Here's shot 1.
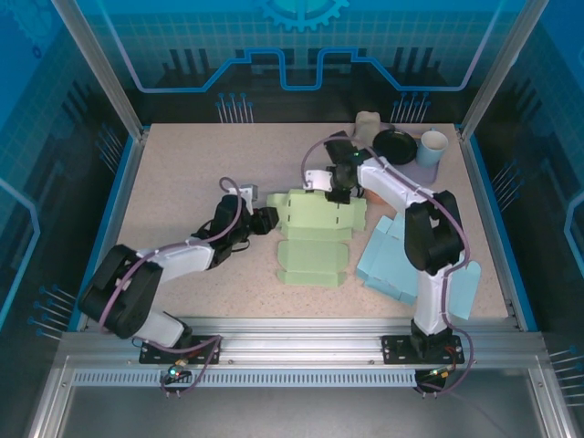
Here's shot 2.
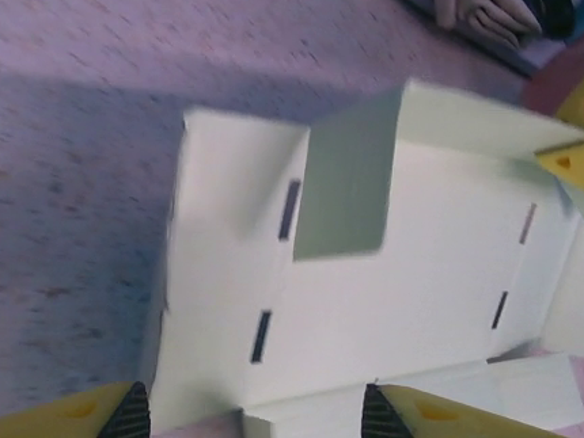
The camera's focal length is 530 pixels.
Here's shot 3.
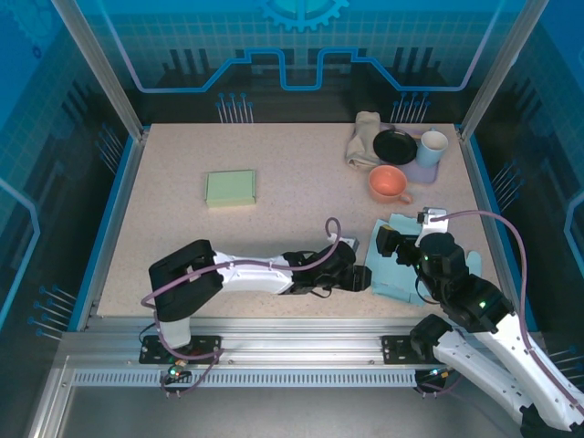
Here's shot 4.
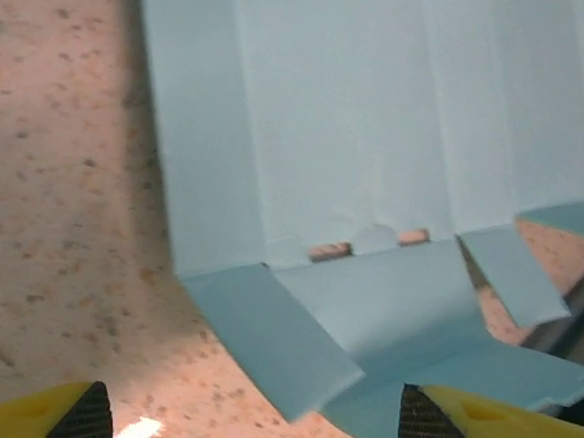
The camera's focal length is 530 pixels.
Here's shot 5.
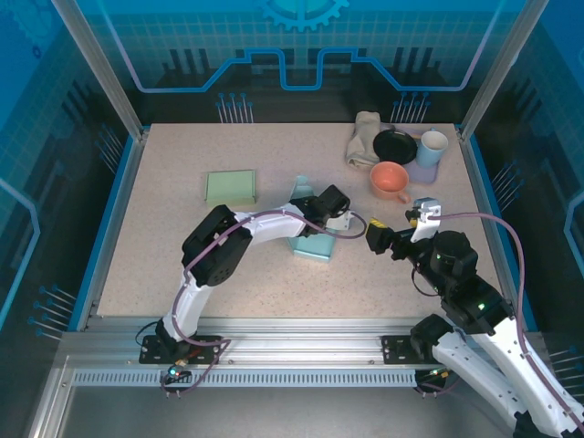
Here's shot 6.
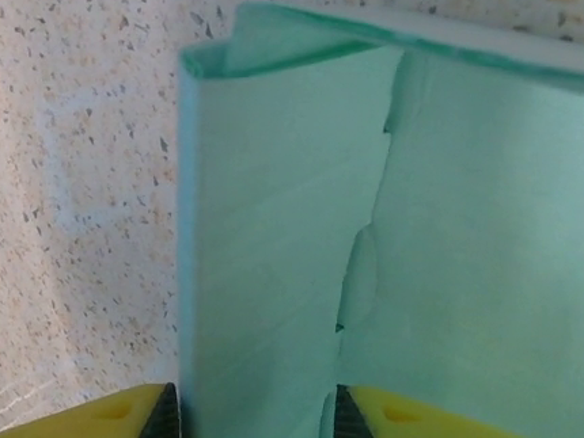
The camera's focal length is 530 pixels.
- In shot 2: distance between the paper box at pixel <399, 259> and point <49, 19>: 0.174 metres
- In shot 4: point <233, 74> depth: 0.162 metres
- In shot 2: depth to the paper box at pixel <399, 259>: 0.219 metres
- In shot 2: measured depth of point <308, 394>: 0.208 metres
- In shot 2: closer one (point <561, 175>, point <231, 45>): point <561, 175>
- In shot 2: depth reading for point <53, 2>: 0.214 metres
